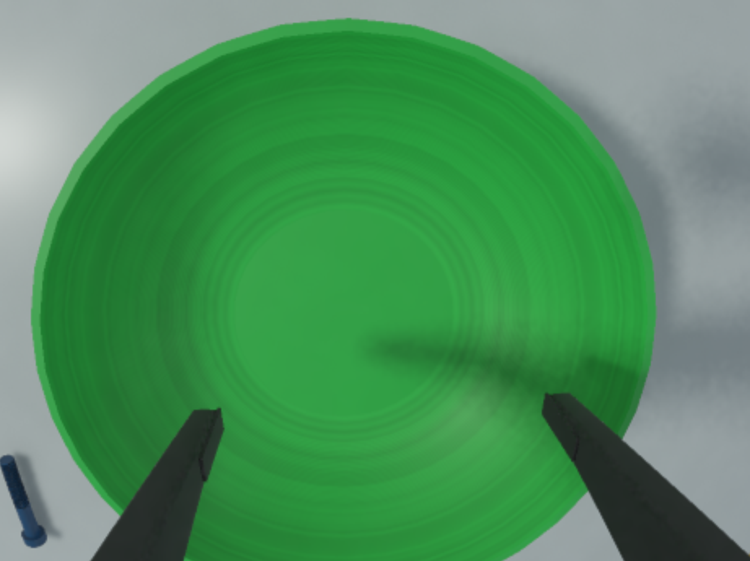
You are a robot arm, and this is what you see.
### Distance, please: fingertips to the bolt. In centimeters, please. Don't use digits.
Eighteen centimetres

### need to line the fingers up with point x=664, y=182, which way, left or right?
Right

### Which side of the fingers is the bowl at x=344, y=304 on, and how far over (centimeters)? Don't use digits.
One centimetre left

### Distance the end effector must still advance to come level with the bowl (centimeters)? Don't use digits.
Five centimetres

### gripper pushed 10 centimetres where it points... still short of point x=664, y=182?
No

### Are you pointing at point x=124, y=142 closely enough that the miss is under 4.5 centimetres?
No

